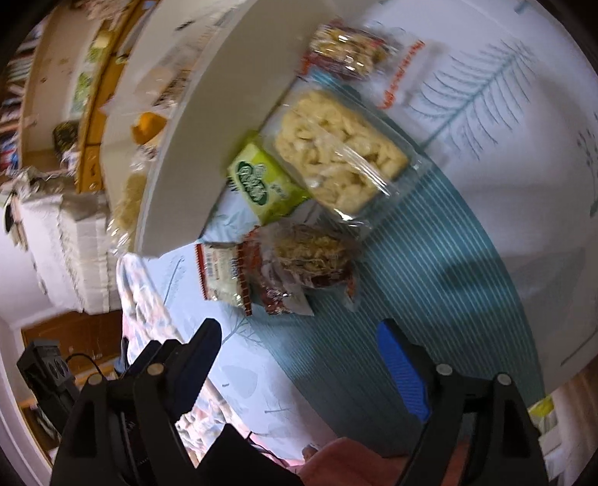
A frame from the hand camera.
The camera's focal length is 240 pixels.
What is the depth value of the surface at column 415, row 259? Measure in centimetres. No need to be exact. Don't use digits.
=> Fourteen centimetres.
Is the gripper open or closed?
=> It is open.
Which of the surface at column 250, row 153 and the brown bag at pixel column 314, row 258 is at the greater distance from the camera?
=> The surface at column 250, row 153.
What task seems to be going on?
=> Picking up packaged snacks
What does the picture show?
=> An open black gripper reaches toward several packaged snacks, including a clear tray of pale pieces and a small green packet, on a surface with a leaf pattern in a cluttered room.
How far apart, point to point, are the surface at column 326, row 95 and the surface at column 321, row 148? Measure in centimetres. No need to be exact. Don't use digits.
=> Four centimetres.
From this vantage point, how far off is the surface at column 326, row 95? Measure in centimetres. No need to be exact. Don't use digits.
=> Twelve centimetres.
